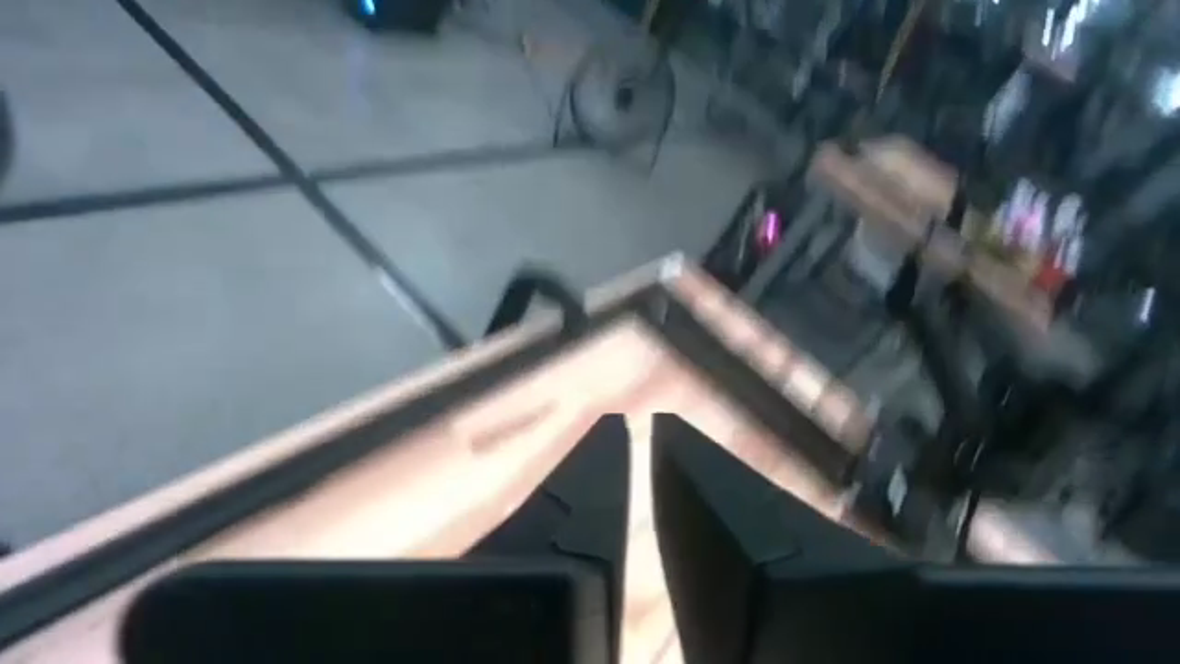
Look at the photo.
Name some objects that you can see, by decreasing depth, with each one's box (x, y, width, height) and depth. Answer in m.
1. round metal fan: [568, 44, 109, 104], 3.031 m
2. wooden workbench: [809, 136, 244, 194], 1.778 m
3. wooden workbench: [0, 258, 870, 406], 0.439 m

